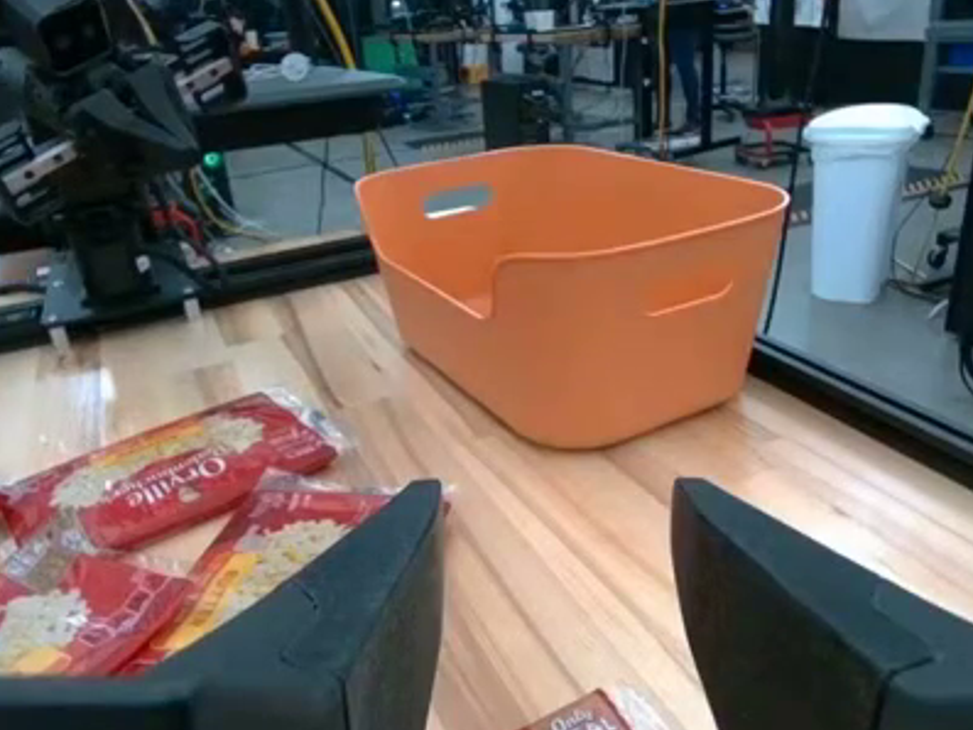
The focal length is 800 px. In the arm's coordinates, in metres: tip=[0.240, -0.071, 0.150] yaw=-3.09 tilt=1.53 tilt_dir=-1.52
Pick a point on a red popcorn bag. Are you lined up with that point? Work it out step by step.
Red popcorn bag: at (158, 481)
Where the gripper would land if lowered vertically: below the image
Gap right in the image ≈ -0.201 m
Gap up in the image ≈ 0.274 m
Image right, in the arm's axes = (cos(yaw), sin(yaw)) = (cos(-3.09), sin(-3.09)) = (-0.999, -0.052)
Image up, in the arm's axes = (-sin(yaw), cos(yaw)) = (0.052, -0.999)
Move = gap right × image right + gap up × image up = -0.201 × (-0.999, -0.052) + 0.274 × (0.052, -0.999) = (0.215, -0.263) m
Target = tip + move = (0.240, -0.071) + (0.215, -0.263) = (0.455, -0.334) m
Distance to move = √(0.215² + (-0.263)²) = 0.340 m
Lined up (within 0.02 m)? 0.340 ≥ 0.02, so no
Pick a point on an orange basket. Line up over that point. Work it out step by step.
Orange basket: at (577, 258)
Where the gripper would land if lowered vertically: below the image
Gap right in the image ≈ 0.027 m
Gap up in the image ≈ 0.275 m
Image right, in the arm's axes = (cos(yaw), sin(yaw)) = (cos(-3.09), sin(-3.09)) = (-0.999, -0.052)
Image up, in the arm's axes = (-sin(yaw), cos(yaw)) = (0.052, -0.999)
Move = gap right × image right + gap up × image up = 0.027 × (-0.999, -0.052) + 0.275 × (0.052, -0.999) = (-0.013, -0.276) m
Target = tip + move = (0.240, -0.071) + (-0.013, -0.276) = (0.227, -0.347) m
Distance to move = √((-0.013)² + (-0.276)²) = 0.276 m
Already lined up (within 0.02 m)? 0.276 ≥ 0.02, so no
